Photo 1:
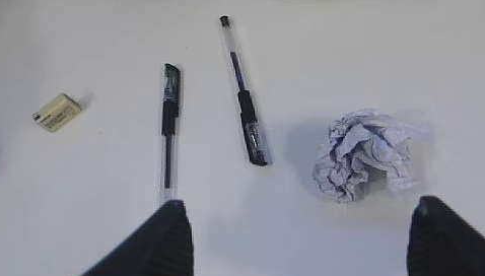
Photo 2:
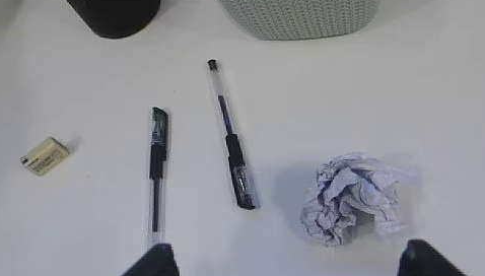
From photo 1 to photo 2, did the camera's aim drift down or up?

Up.

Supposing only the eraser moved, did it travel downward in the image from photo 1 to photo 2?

Yes.

